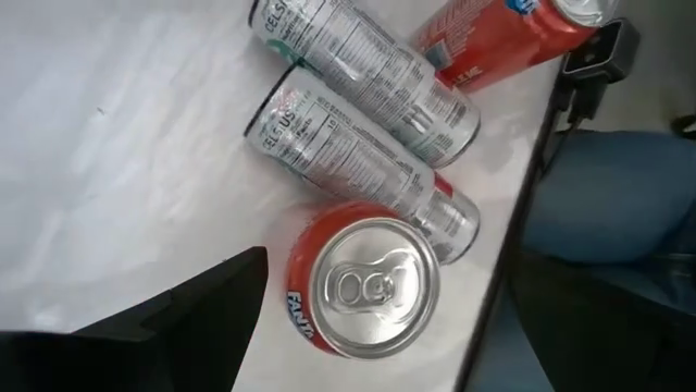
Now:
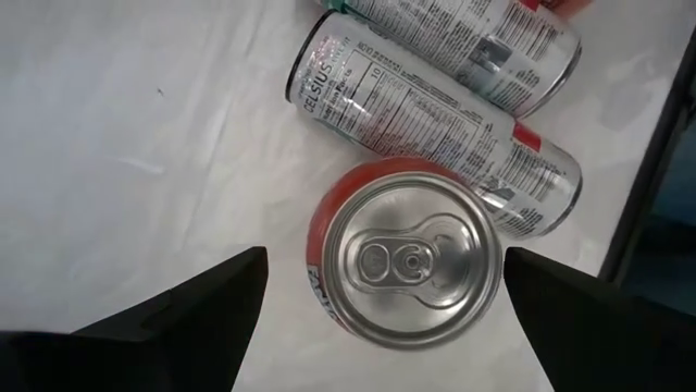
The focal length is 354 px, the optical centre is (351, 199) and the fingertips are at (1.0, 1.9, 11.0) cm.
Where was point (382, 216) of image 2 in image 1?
[355, 251]
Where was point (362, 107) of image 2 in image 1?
[318, 151]
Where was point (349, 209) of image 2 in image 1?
[332, 245]
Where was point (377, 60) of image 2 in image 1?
[333, 113]
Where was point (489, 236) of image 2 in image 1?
[432, 269]
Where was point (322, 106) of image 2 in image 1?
[281, 146]
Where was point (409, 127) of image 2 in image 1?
[356, 171]
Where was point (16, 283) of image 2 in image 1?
out of view
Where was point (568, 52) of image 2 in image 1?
[472, 124]
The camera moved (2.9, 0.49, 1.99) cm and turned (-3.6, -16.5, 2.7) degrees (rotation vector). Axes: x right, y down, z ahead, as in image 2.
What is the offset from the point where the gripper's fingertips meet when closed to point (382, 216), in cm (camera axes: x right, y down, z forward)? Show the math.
Match in image 1: (355, 251)
Lens distortion: small
Corrected for the turn = (355, 251) rotated by (3.6, 16.5, -2.7) degrees = (462, 227)
Shift in x = 462 - 382 = 80 px
Pixels from centre = 462 - 351 = 111 px
Depth = (focal length × move right - pixels from centre × move ahead) / shift = (354 × 2.9 - 111 × 1.99) / 80 = (1026.6 - 220.89) / 80 = 805.71 / 80 = 10.1 cm
Right of the camera = (x - centre x) × depth / focal length = (382 - 351) × 10.1 / 354 = 0.9 cm
Down from the camera = (y - centre y) × depth / focal length = (216 - 199) × 10.1 / 354 = 0.5 cm
Offset = (right, down, depth) - fingertips = (0.9, 0.5, 10.1) - (1.0, 1.9, 11.0) = (-0.1, -1.4, -0.9) cm
Would the fingertips close on that exact spot? maybe
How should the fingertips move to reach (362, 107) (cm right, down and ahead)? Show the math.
Match in image 1: (318, 151)
Lens distortion: small
Corrected for the turn = (318, 151) rotated by (3.6, 16.5, -2.7) degrees = (418, 126)
Shift in x = 418 - 362 = 56 px
Pixels from centre = 418 - 351 = 67 px
Depth = (focal length × move right - pixels from centre × move ahead) / shift = (354 × 2.9 - 67 × 1.99) / 56 = (1026.6 - 133.33) / 56 = 893.27 / 56 = 16.0 cm
Right of the camera = (x - centre x) × depth / focal length = (362 - 351) × 16.0 / 354 = 0.5 cm
Down from the camera = (y - centre y) × depth / focal length = (107 - 199) × 16.0 / 354 = -4.2 cm
Offset = (right, down, depth) - fingertips = (0.5, -4.2, 16.0) - (1.0, 1.9, 11.0) = (-0.5, -6.1, 5.0) cm
Would the fingertips close on that exact spot? no
